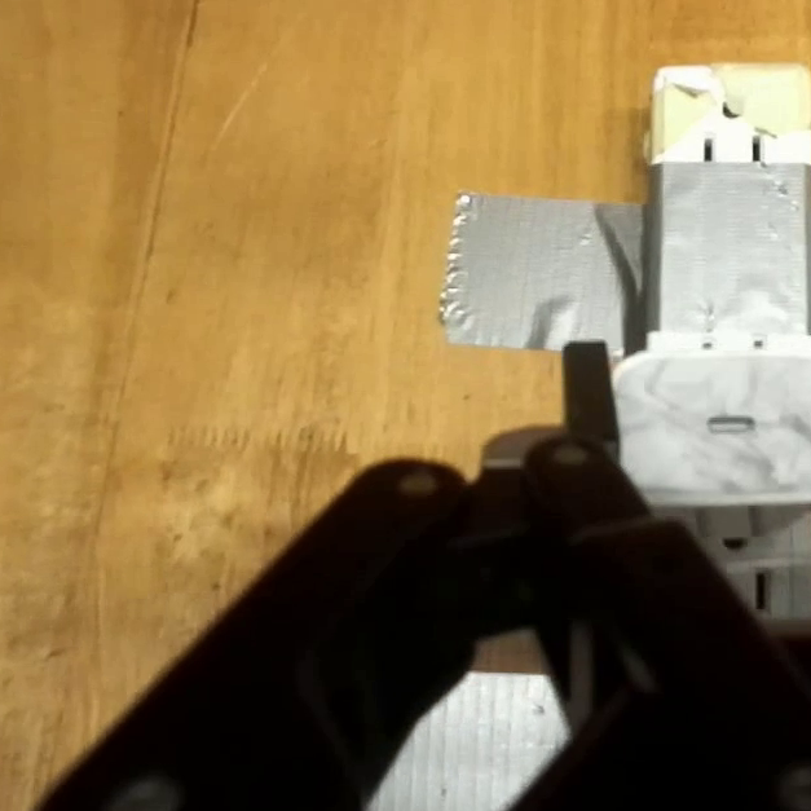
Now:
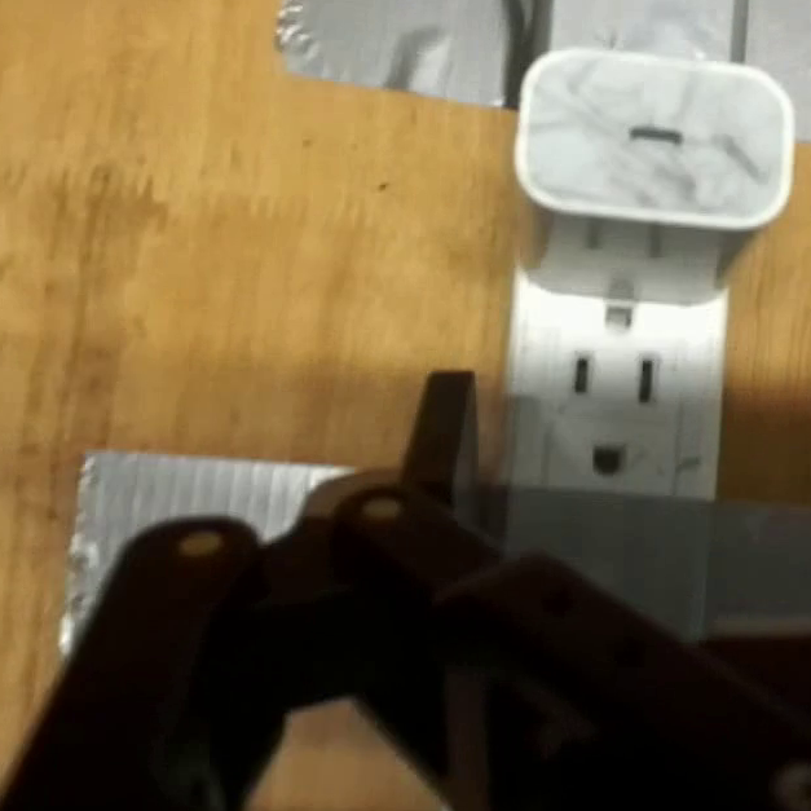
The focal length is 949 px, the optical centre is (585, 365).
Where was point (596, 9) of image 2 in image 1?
[695, 284]
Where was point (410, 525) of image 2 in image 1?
on the gripper
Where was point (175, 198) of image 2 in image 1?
[364, 449]
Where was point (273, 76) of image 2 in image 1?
[437, 346]
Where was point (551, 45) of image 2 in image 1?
[661, 314]
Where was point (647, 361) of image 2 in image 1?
[761, 571]
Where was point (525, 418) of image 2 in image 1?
hidden
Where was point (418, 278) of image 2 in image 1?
hidden
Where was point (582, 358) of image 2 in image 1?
hidden
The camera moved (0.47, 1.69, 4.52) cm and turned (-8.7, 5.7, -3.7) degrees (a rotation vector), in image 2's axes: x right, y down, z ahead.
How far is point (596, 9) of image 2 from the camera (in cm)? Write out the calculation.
Same point in image 1: (695, 284)
Lens distortion: small
Without the rotation = (695, 284) rotated by (8.7, -5.7, 3.7) degrees = (611, 141)
Disparity in y = 141 - 9 = 132 px
Pixels from centre = 141 - 365 = -224 px
Depth = (focal length * move down - pixels from centre * move ahead) / disparity = (949 * 1.69 - (-224) * 4.52) / 132 = (1603.81 - (-1012.48)) / 132 = 2616.29 / 132 = 19.8 cm
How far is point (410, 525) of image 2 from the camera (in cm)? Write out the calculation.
Same point in image 1: it moves with the camera, so can't triangulate
Depth by eye ~ 11.0 cm
